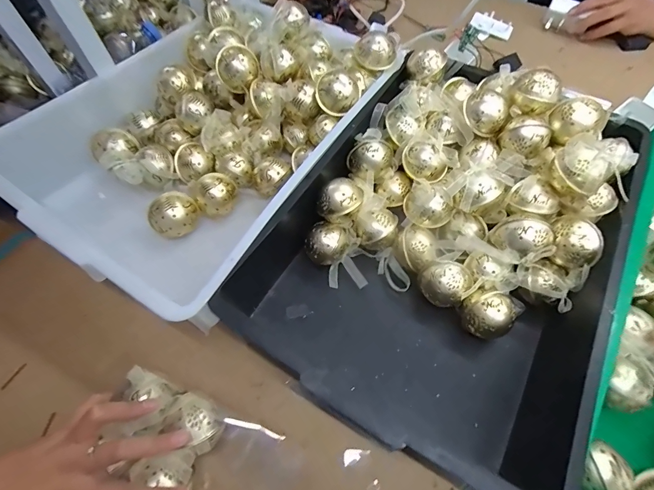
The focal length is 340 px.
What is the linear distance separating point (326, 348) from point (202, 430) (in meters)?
0.15

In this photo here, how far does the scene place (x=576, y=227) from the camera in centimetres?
37.2

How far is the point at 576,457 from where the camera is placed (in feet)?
0.86

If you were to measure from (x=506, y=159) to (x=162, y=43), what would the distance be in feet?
1.71

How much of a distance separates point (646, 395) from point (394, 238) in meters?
0.29

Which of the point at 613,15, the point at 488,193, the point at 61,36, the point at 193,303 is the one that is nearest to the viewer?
the point at 193,303

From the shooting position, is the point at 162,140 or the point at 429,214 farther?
the point at 162,140

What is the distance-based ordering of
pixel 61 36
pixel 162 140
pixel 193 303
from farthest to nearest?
1. pixel 61 36
2. pixel 162 140
3. pixel 193 303

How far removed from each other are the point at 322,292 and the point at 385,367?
0.12m

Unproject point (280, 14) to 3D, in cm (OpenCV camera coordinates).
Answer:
(-6.7, -33.3, 49.5)

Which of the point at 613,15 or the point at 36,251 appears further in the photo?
the point at 613,15

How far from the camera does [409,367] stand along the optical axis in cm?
39.3

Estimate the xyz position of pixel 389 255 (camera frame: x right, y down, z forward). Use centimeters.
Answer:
(8.0, 1.4, 44.4)

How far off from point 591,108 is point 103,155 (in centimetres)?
61.2

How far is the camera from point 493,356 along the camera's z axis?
0.40 m

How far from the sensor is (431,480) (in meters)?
0.34

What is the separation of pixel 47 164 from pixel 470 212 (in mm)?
529

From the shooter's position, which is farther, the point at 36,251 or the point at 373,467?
the point at 36,251

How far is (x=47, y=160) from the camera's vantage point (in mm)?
427

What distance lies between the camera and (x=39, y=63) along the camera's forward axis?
627 mm

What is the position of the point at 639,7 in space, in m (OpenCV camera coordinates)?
(0.591, -0.449, 0.649)

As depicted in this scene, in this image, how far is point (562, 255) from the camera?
378 mm

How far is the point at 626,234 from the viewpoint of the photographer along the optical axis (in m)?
0.36
